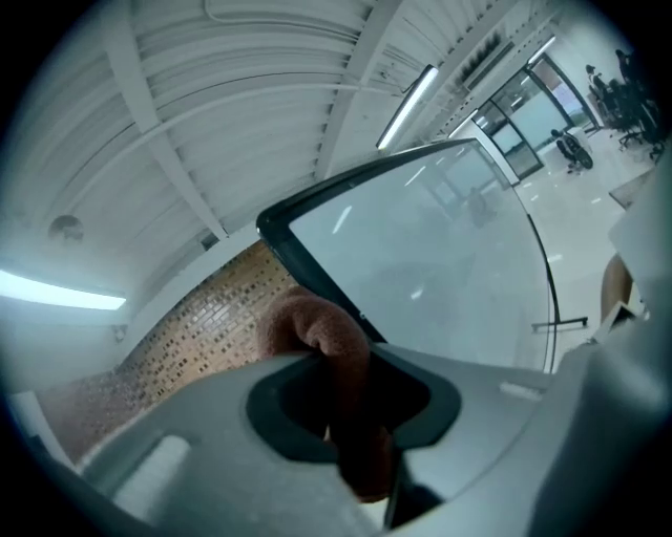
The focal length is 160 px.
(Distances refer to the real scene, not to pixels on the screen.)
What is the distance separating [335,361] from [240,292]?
58.79 inches

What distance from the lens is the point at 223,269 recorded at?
121.7 centimetres

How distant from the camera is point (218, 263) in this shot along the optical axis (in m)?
1.187

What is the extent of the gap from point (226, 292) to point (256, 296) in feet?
0.891

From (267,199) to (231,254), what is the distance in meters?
0.710

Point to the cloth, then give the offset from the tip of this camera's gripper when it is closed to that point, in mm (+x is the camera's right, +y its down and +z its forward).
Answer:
(320, 330), offset (-19, -21, -31)

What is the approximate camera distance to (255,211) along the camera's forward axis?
1.546 meters

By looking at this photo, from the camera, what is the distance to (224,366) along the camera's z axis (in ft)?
3.314

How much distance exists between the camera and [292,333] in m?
0.086

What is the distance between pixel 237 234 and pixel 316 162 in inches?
46.95

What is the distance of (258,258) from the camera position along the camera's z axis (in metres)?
1.397

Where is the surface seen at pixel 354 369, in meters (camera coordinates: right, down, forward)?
(0.006, 0.052, 0.073)

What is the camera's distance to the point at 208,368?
93.4 centimetres

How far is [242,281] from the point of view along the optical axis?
1.284 meters

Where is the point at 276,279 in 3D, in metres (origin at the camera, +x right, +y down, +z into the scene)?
(-0.616, 0.110, 1.433)
